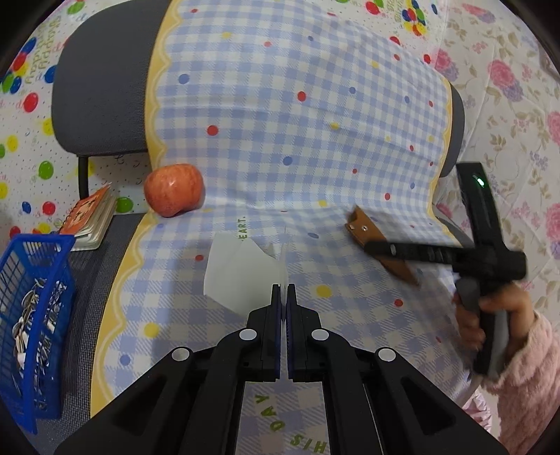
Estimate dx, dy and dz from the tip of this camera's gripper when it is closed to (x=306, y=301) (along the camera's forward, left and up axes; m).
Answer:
(0.052, -0.022, -0.020)

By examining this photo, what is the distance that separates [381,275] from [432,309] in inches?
3.25

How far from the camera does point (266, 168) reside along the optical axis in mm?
297

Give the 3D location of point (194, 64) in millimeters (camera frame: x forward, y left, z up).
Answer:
(186, 109, 217)

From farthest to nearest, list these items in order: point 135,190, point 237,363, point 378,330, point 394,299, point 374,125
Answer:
1. point 135,190
2. point 374,125
3. point 394,299
4. point 378,330
5. point 237,363

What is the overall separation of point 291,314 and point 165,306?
0.415ft

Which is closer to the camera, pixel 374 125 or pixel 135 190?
pixel 374 125

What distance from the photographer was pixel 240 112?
9.40 inches

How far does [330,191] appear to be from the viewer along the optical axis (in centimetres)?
35.9

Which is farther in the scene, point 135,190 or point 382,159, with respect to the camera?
point 135,190

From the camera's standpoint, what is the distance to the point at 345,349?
68 millimetres

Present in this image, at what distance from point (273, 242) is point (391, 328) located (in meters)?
0.152

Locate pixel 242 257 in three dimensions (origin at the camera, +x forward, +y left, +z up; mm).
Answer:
(144, 26, -13)

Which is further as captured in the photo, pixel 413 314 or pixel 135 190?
pixel 135 190

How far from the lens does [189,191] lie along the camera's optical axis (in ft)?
0.801

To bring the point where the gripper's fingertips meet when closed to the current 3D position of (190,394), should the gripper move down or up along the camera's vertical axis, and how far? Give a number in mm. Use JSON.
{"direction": "down", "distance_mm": 17}

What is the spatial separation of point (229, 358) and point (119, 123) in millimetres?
306

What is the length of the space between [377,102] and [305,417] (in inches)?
16.31

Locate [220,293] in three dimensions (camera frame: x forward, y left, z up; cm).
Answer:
(13.1, 3.9, -3.5)

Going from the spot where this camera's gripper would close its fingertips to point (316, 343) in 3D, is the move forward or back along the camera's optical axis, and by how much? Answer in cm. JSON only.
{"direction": "back", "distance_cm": 5.8}

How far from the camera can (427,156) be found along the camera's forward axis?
36.1 centimetres

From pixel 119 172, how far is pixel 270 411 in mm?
471

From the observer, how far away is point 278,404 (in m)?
0.115

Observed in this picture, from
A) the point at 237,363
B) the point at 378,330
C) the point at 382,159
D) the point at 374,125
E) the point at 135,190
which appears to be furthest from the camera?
the point at 135,190

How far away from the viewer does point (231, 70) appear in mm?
203

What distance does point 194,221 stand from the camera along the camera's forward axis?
25.8cm

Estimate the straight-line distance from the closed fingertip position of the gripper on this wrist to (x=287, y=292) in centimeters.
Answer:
1.9
